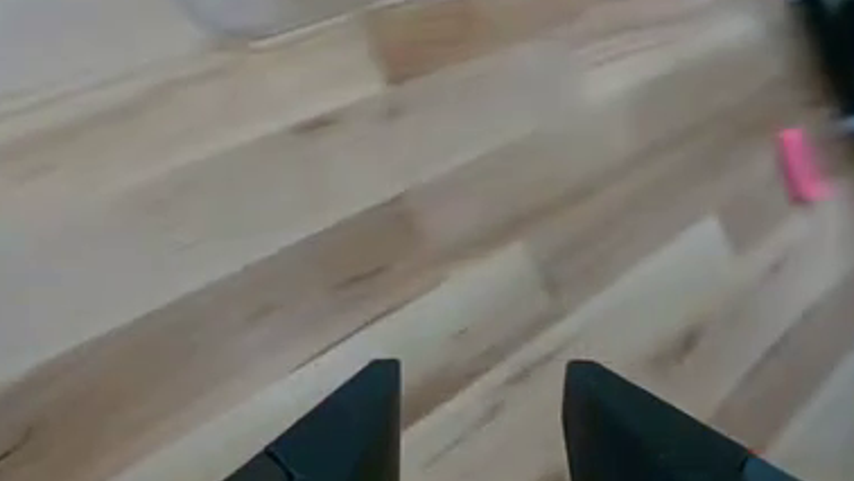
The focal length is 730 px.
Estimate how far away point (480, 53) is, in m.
0.36
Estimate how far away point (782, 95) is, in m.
0.50
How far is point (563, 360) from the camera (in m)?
0.35
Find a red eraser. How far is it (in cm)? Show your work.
Pixel: (807, 181)
Opposite edges: (782, 129), (815, 199)
Span in the image = sqrt((815 - 782)^2 + (199 - 129)^2) = 77 px
Real span ≈ 5.3 cm
Depth = focal length * real span / span in the image = 730 * 5.3 / 77 = 50.2 cm
